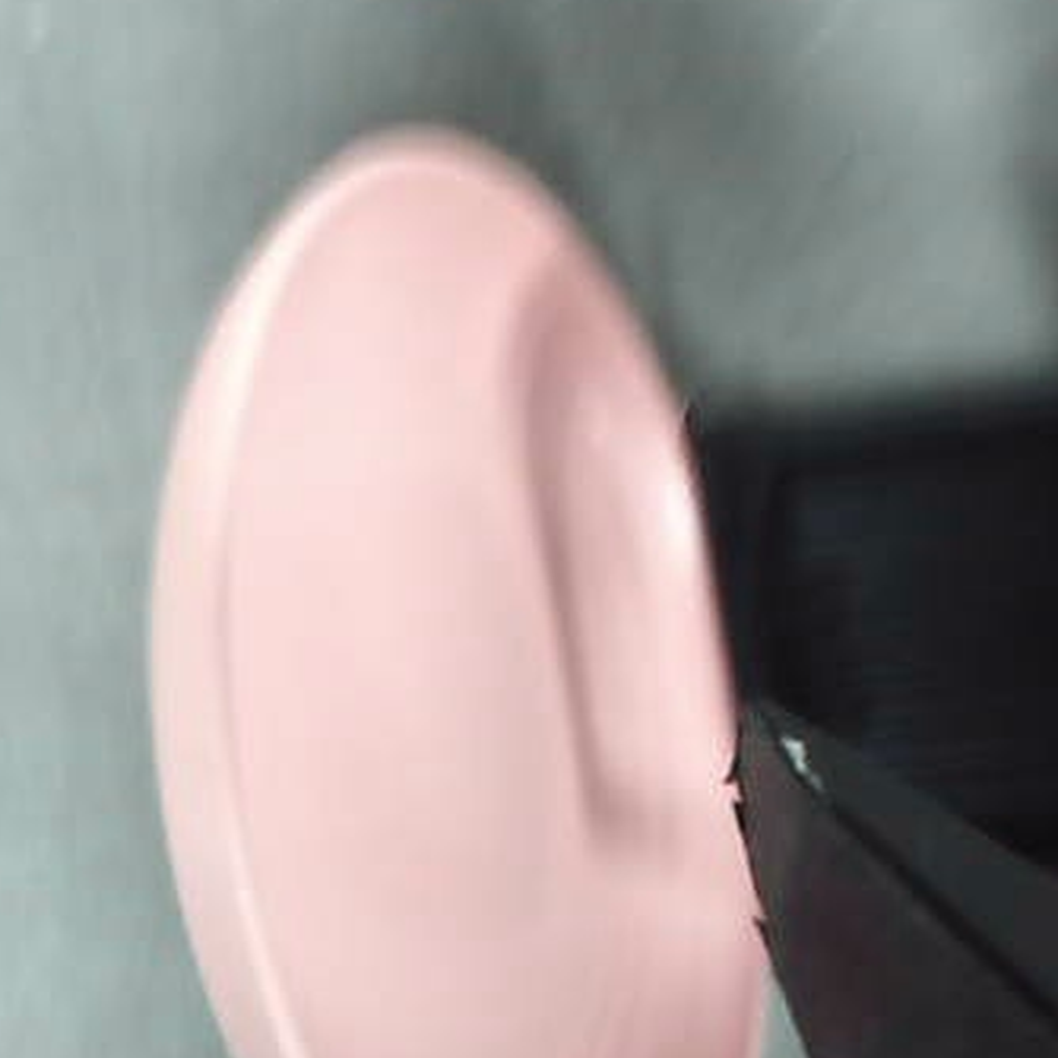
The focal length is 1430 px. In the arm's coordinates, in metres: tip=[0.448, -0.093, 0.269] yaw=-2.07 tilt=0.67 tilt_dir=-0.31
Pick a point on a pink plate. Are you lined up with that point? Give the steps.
Pink plate: pixel (448, 663)
Where the gripper would land if lowered straight down: (448, 802)
Error right in the image ≈ 0.000 m
Error up in the image ≈ 0.024 m
Image right, in the arm's axes = (cos(yaw), sin(yaw)) = (cos(-2.07), sin(-2.07)) = (-0.479, -0.878)
Image up, in the arm's axes = (-sin(yaw), cos(yaw)) = (0.878, -0.479)
Move = error right × image right + error up × image up = 0.000 × (-0.479, -0.878) + 0.024 × (0.878, -0.479) = (0.021, -0.011) m
New position = tip + move = (0.448, -0.093) + (0.021, -0.011) = (0.469, -0.104) m
Distance to move = √(0.021² + (-0.011)²) = 0.024 m
Lined up (within 0.02 m)? 0.024 ≥ 0.02, so no
